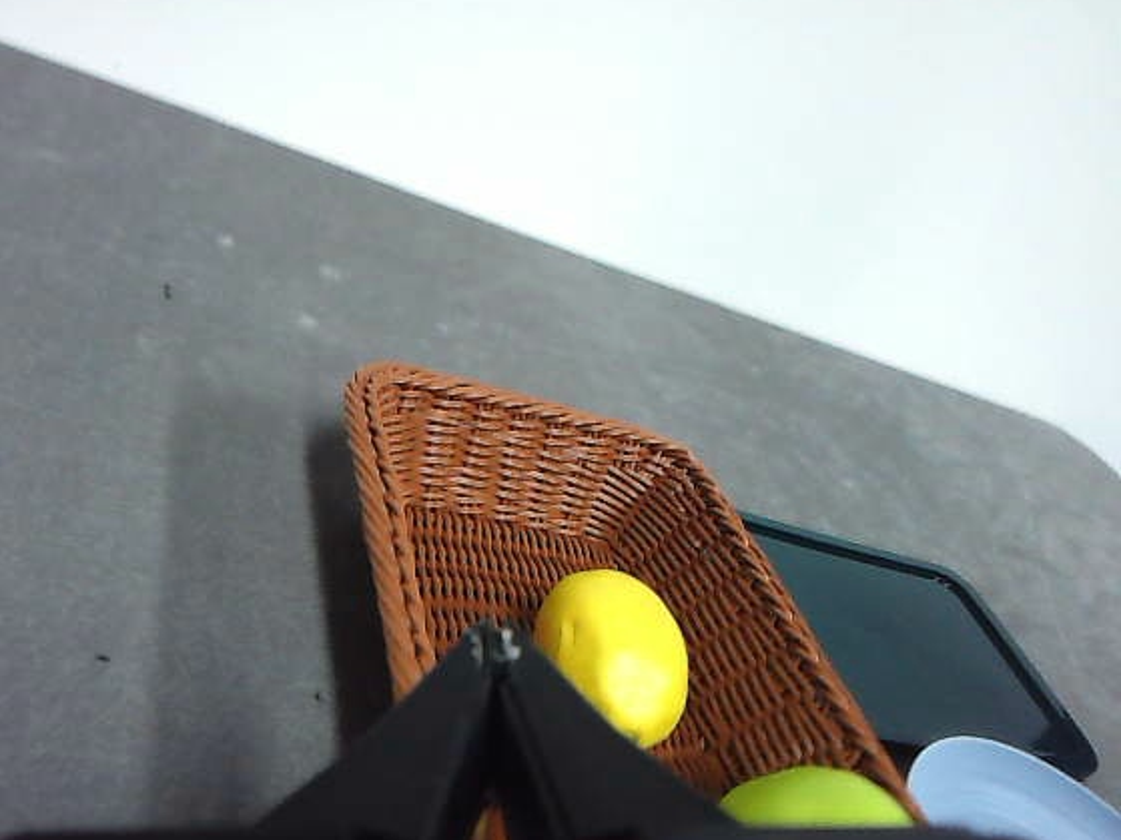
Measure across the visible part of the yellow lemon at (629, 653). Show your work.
Physical size ~ 6.3 cm
Edge pixels: (559, 583), (682, 706)
Size in pixels = sqrt((682 - 559)**2 + (706 - 583)**2) = 174 px
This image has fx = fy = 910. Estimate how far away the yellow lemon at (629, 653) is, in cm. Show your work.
Distance from the camera = focal length * physical size / size in pixels = 910 * 6.3 / 174 = 32.9 cm
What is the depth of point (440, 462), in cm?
41.9
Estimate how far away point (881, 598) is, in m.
0.565
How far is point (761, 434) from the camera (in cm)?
68.0
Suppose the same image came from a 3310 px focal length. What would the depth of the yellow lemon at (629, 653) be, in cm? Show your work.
Distance from the camera = focal length * physical size / size in pixels = 3310 * 6.3 / 174 = 119.8 cm
